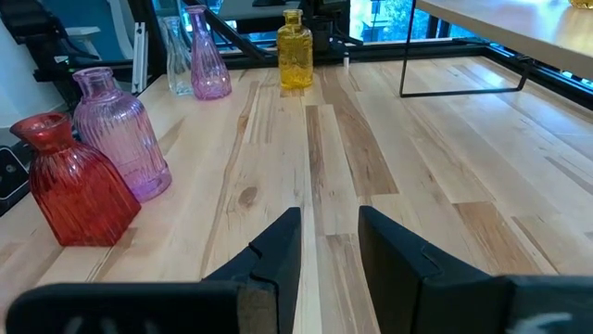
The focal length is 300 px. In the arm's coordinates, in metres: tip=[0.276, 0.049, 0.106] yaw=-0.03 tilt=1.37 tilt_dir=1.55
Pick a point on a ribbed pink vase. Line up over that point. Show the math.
Ribbed pink vase: at (112, 122)
Where the gripper would land: below the image
Error right in the image: about -0.184 m
Error up in the image: about 0.167 m
Image right, in the arm's axes = (cos(yaw), sin(yaw)) = (cos(-0.03), sin(-0.03)) = (1.000, -0.030)
Image up, in the arm's axes = (-sin(yaw), cos(yaw)) = (0.030, 1.000)
Move = error right * image right + error up * image up = -0.184 * (1.000, -0.030) + 0.167 * (0.030, 1.000) = (-0.179, 0.173) m
Target = tip + move = (0.276, 0.049) + (-0.179, 0.173) = (0.097, 0.222) m
Distance to move = sqrt((-0.179)^2 + 0.173^2) = 0.249 m
Already lined up (within 0.02 m)? 0.249 >= 0.02, so no
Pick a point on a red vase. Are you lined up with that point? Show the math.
Red vase: at (89, 205)
Where the gripper would land: below the image
Error right in the image: about -0.192 m
Error up in the image: about 0.110 m
Image right, in the arm's axes = (cos(yaw), sin(yaw)) = (cos(-0.03), sin(-0.03)) = (1.000, -0.030)
Image up, in the arm's axes = (-sin(yaw), cos(yaw)) = (0.030, 1.000)
Move = error right * image right + error up * image up = -0.192 * (1.000, -0.030) + 0.110 * (0.030, 1.000) = (-0.189, 0.116) m
Target = tip + move = (0.276, 0.049) + (-0.189, 0.116) = (0.087, 0.165) m
Distance to move = sqrt((-0.189)^2 + 0.116^2) = 0.222 m
Lined up (within 0.02 m)? 0.222 >= 0.02, so no
